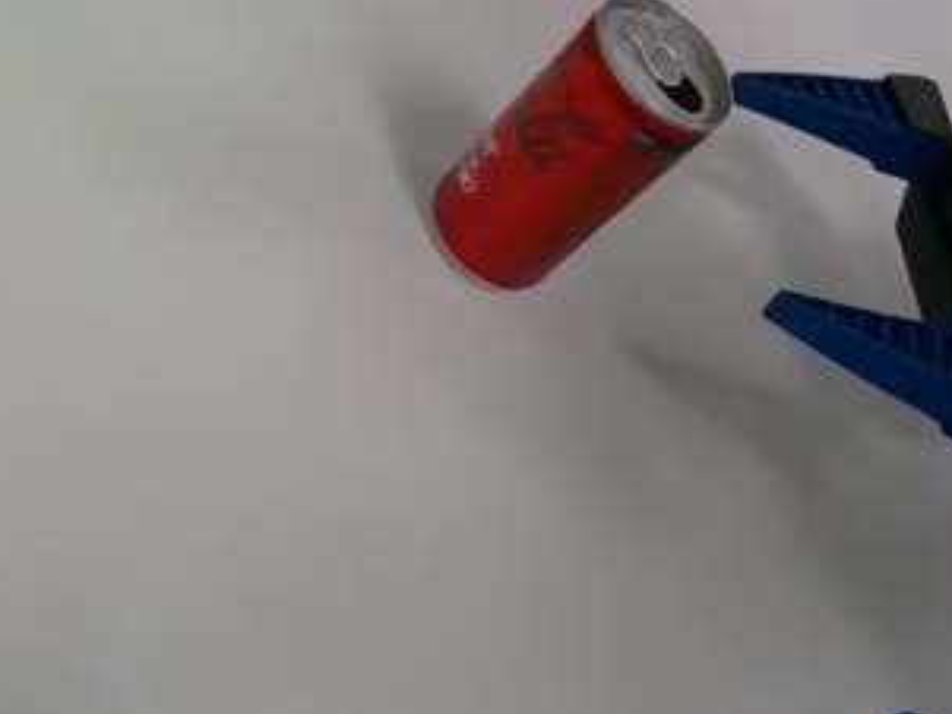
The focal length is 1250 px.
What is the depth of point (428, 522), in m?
0.388
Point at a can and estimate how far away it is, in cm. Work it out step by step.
Position in the image: (574, 146)
Opposite edges: (458, 268), (697, 29)
Span in pixels = sqrt((697 - 458)**2 + (268 - 29)**2) = 338 px
Real span ~ 11.2 cm
Distance from the camera = focal length * real span / span in pixels = 1250 * 11.2 / 338 = 41.4 cm
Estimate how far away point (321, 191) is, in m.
0.427
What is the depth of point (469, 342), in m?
0.433
